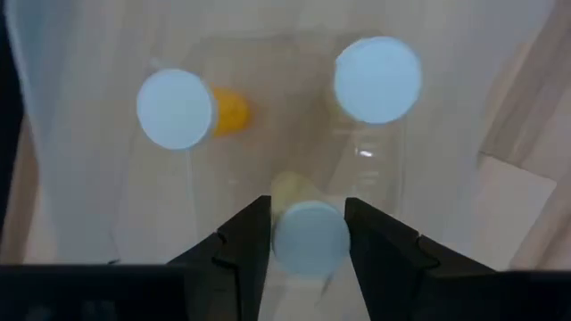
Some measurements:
I'd like to know the width of the round white cap located at (312, 241). I need it in m. Just the number.

0.025

Give the depth of the round white cap located at (312, 241) relative to the camera. I need it in m. Just the number.

0.095

